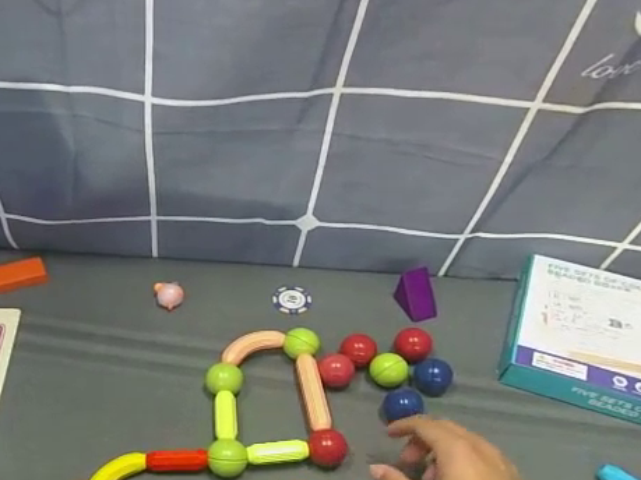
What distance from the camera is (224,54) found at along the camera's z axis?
0.509 m

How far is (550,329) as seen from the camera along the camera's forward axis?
0.651 meters

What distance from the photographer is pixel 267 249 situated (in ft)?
2.318

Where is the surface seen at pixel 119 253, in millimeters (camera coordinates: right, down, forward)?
(-223, 15, 698)

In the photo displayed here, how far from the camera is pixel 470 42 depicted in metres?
0.539

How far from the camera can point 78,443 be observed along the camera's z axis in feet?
1.678

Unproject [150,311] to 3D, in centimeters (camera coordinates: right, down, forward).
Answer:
(-17.4, 8.0, 63.9)

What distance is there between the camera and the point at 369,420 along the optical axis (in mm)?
580

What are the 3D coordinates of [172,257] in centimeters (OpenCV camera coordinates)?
(-16.5, 2.1, 71.0)

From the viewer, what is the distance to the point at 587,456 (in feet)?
1.892

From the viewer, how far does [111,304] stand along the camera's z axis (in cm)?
64.3

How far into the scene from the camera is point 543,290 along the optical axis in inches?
27.25
